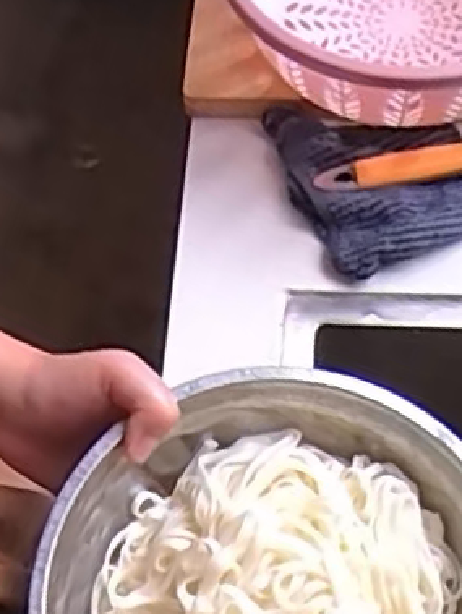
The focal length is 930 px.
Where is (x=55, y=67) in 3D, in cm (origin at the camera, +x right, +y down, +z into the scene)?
(-33.9, -45.6, 188.6)

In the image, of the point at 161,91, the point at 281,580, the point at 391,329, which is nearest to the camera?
the point at 281,580

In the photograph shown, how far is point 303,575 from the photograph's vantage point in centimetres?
39.6

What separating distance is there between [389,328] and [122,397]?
13.05 inches

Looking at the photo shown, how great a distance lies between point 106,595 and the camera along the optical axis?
425 millimetres

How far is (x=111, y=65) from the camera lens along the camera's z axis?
6.038ft

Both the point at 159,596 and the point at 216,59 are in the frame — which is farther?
the point at 216,59

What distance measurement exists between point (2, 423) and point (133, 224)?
57.05 inches

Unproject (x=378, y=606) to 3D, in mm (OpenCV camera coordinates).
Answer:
(68, 137, 413)

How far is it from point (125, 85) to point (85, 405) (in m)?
1.472

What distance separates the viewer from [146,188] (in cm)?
185.1

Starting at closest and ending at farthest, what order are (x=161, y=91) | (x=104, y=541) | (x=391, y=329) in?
(x=104, y=541) → (x=391, y=329) → (x=161, y=91)

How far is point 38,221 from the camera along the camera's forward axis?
1935 mm

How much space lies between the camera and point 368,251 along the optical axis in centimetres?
69.9

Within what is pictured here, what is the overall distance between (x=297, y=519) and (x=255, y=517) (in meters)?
0.020

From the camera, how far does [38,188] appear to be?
192.6cm

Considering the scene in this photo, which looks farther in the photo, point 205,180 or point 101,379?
point 205,180

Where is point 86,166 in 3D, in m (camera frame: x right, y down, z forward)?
(-0.284, -0.272, 1.889)

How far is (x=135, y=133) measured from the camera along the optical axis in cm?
182.6

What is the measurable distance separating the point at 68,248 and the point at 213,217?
1.204m

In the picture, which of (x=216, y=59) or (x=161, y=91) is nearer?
(x=216, y=59)

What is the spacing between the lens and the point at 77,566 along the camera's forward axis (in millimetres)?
421

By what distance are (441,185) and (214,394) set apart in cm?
34.8
